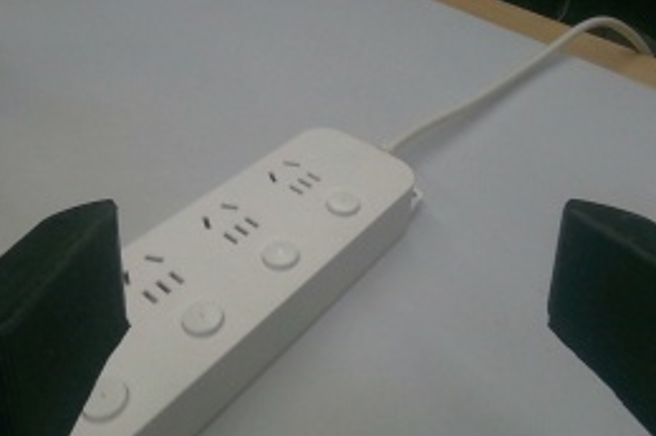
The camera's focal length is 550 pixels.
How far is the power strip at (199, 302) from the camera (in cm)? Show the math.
Physical span ≈ 7.3 cm
Edge pixels: (139, 240), (263, 369)
Span in pixels = √((263 − 139)² + (369 − 240)²) = 179 px
Depth = focal length × physical span ÷ span in pixels = 550 × 7.3 ÷ 179 = 22.4 cm
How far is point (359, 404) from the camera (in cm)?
20.8
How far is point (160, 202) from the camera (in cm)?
29.4
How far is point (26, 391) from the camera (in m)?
0.064
